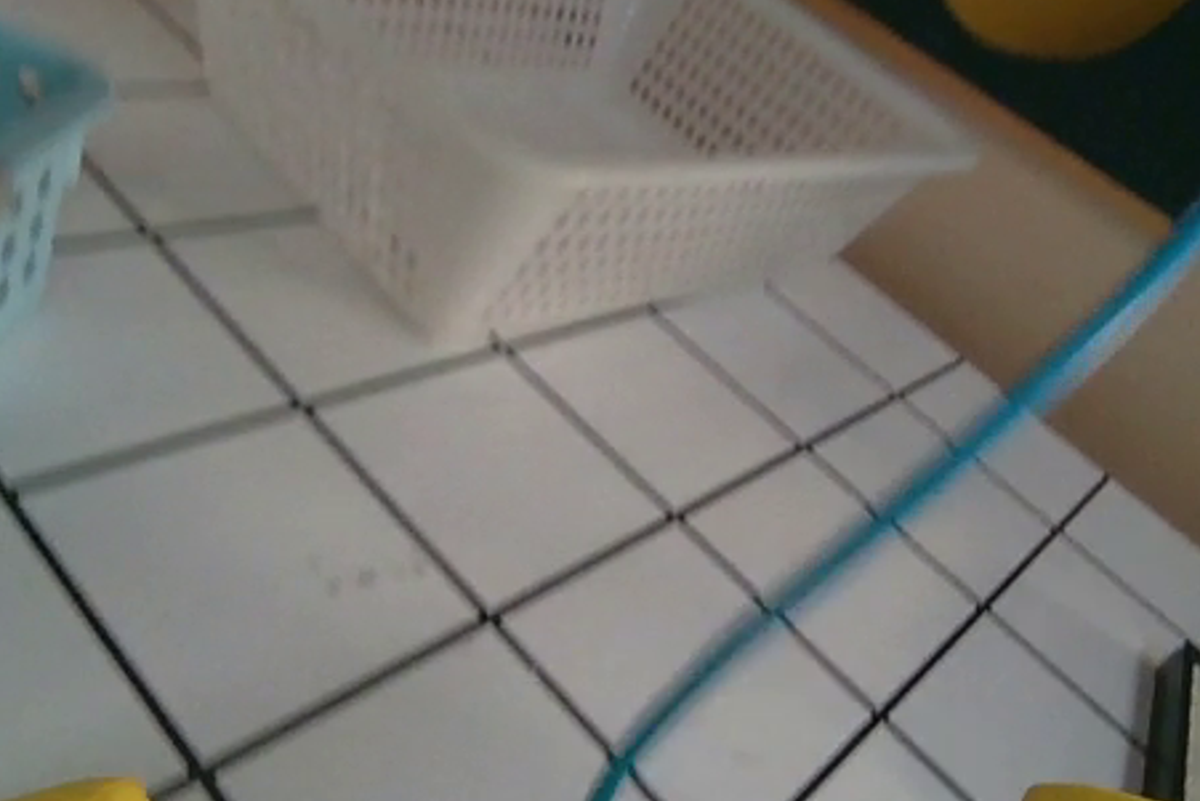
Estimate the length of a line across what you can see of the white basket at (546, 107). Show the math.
Physical size ≈ 32.7 cm
Edge pixels: (203, 40), (882, 210)
Size in pixels = sqrt((882 - 203)^2 + (210 - 40)^2) = 700 px
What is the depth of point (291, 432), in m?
0.346
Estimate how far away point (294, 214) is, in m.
0.440
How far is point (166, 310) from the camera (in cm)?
36.5
